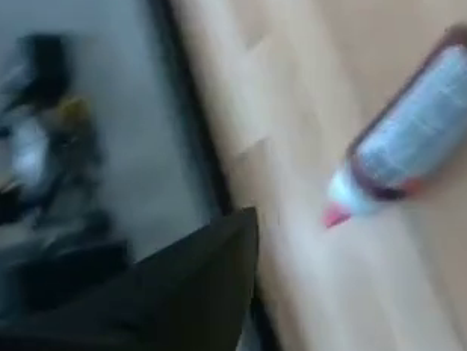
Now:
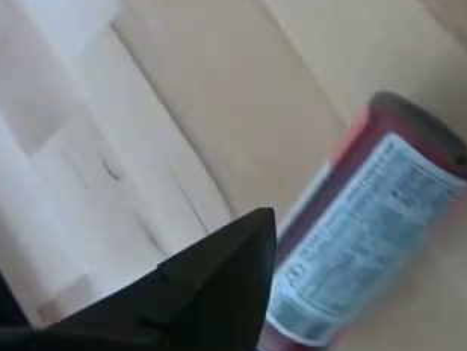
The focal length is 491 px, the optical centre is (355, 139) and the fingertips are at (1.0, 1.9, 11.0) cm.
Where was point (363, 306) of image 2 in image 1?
[425, 166]
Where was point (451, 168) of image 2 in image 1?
out of view
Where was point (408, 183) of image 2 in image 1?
[460, 81]
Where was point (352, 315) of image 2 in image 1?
[417, 169]
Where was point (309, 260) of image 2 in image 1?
[393, 125]
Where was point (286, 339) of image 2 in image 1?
[373, 182]
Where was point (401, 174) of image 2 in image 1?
[456, 74]
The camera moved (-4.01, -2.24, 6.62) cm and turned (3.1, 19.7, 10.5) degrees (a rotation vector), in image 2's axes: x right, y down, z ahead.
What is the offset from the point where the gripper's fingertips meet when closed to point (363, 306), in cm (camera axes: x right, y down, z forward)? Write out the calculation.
In image 1: (425, 166)
Lens distortion: small
With the camera's turn undone = (425, 166) rotated by (-3.1, -19.7, -10.5) degrees = (262, 196)
Disparity in y = 196 - 306 = -110 px
Pixels from centre = 196 - 139 = 57 px
Depth = (focal length × move down - pixels from centre × move ahead) / disparity = (491 × (-2.24) - 57 × 6.62) / (-110) = (-1099.84 - 377.34) / (-110) = -1477.18 / (-110) = 13.4 cm
Right of the camera = (x - centre x) × depth / focal length = (363 - 355) × 13.4 / 491 = 0.2 cm
Down from the camera = (y - centre y) × depth / focal length = (306 - 139) × 13.4 / 491 = 4.6 cm
Offset = (right, down, depth) - fingertips = (0.2, 4.6, 13.4) - (1.0, 1.9, 11.0) = (-0.8, 2.7, 2.4) cm
Is that point where the fingertips would close? no
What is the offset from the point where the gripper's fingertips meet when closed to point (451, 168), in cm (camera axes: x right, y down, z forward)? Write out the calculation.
In image 1: out of view, so can't triangulate
Depth ≈ 11.4 cm
Right of the camera = (x - centre x) × depth / focal length = (451 - 355) × 11.4 / 491 = 2.2 cm
Down from the camera = (y - centre y) × depth / focal length = (168 - 139) × 11.4 / 491 = 0.7 cm
Offset = (right, down, depth) - fingertips = (2.2, 0.7, 11.4) - (1.0, 1.9, 11.0) = (1.2, -1.2, 0.4) cm
Is that point where the fingertips would close? maybe
